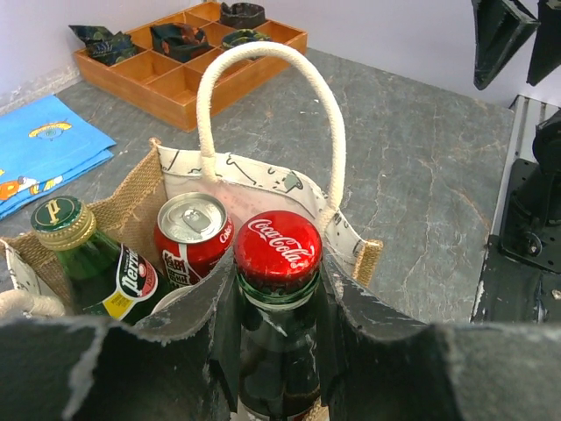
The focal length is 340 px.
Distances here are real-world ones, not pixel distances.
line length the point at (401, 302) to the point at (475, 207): 19.4 centimeters
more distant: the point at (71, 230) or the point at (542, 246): the point at (542, 246)
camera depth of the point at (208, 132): 25.7 centimeters
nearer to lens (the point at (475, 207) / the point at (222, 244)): the point at (222, 244)
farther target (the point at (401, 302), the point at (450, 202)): the point at (450, 202)
